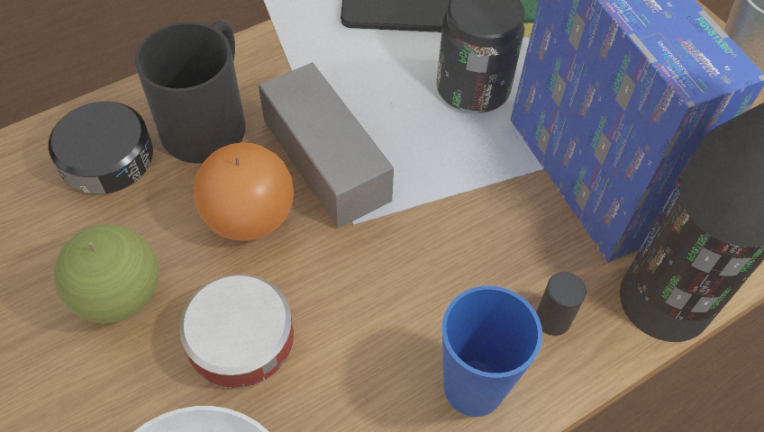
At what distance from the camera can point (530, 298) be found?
663 mm

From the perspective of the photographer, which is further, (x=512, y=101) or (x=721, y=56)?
(x=512, y=101)

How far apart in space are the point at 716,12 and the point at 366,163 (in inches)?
54.60

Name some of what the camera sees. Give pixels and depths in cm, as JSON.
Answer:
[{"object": "mug", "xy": [197, 107], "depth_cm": 67.0}, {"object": "cylinder", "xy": [560, 302], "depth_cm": 60.1}]

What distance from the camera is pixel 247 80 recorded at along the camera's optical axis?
78.8 centimetres

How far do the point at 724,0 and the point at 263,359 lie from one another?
1.58 meters

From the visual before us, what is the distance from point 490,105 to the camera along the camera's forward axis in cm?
75.7

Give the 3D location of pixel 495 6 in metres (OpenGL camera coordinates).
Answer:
(0.100, 0.184, -0.702)

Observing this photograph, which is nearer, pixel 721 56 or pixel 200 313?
pixel 721 56

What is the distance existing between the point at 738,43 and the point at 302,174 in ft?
1.37

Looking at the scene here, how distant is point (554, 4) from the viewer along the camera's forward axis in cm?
62.0

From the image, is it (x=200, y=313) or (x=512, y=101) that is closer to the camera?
(x=200, y=313)

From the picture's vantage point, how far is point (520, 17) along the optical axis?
2.282 feet

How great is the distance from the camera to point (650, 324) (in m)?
0.64

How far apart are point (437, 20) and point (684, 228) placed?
384 mm

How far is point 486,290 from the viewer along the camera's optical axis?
0.55 metres

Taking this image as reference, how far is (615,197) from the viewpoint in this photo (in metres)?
0.63

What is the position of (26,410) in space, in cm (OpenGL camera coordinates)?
(-26.8, -14.7, -60.3)
